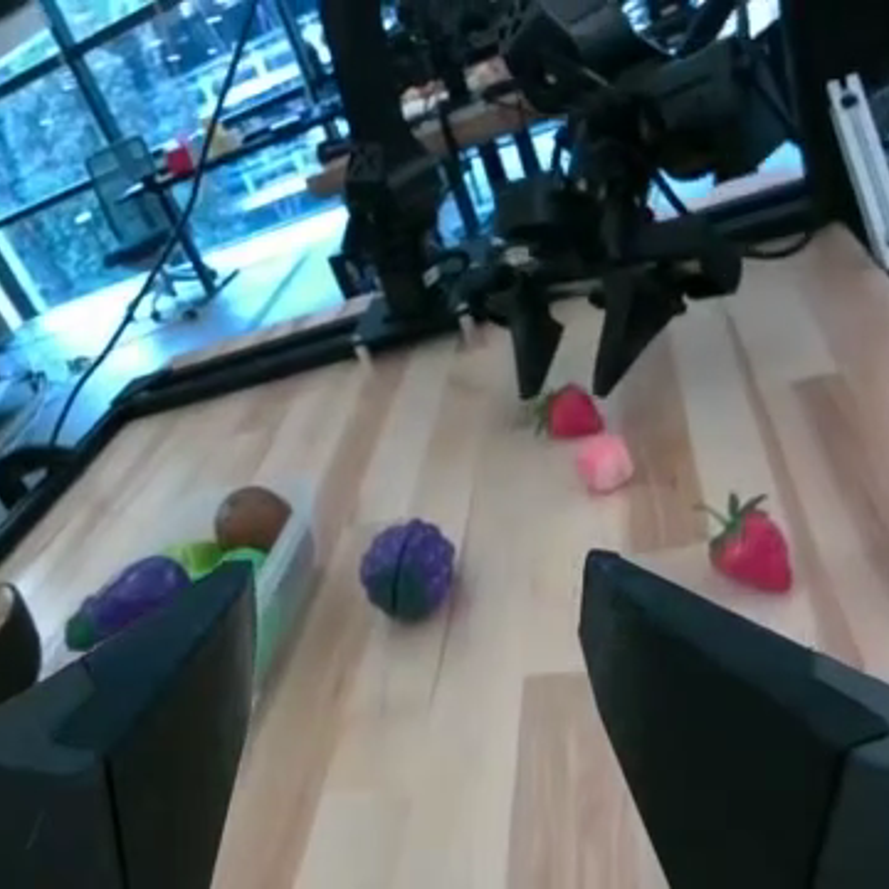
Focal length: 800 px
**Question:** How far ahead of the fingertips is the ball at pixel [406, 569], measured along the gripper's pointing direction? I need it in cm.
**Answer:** approximately 26.9cm

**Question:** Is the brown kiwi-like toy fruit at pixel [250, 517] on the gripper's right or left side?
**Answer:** left

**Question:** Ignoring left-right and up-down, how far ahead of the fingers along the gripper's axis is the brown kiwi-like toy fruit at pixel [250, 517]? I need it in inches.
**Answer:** approximately 13.3in

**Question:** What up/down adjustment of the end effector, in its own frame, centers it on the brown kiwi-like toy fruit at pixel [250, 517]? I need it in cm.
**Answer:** down 14.2cm

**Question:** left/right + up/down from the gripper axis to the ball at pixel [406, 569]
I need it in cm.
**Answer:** right 2.3cm / down 14.0cm

